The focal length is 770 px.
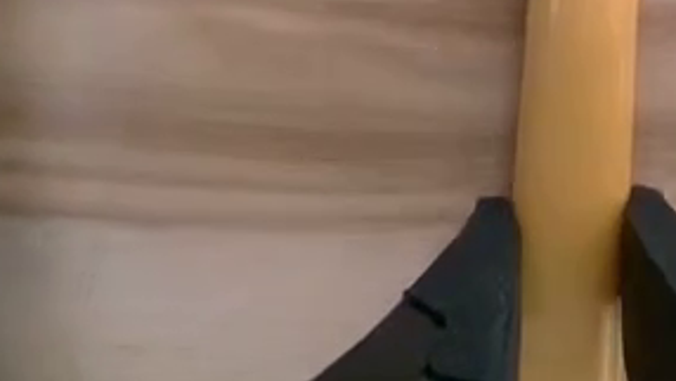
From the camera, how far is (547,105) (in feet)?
0.316

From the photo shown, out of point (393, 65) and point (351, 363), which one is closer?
point (351, 363)

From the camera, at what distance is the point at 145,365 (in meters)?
0.127

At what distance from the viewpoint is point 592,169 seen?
9.7 centimetres

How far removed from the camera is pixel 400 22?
0.340 feet

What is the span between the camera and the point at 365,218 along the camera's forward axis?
11.5 cm

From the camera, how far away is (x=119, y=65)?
0.110 m

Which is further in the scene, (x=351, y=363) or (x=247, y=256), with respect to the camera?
(x=247, y=256)

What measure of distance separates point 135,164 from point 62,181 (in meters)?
0.010

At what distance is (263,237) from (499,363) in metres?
0.059

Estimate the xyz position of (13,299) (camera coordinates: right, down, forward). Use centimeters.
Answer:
(-4.6, 1.5, 12.5)

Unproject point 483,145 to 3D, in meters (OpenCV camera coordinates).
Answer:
(0.021, -0.006, 0.109)

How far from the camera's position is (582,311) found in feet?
0.332

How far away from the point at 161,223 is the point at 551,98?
0.059 meters

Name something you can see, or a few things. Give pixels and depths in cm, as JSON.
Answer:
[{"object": "spoon", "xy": [575, 50], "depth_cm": 9.2}]

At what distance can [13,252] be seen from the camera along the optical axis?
0.122 m

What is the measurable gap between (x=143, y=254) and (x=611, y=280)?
2.66 inches

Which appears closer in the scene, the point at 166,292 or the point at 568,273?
the point at 568,273
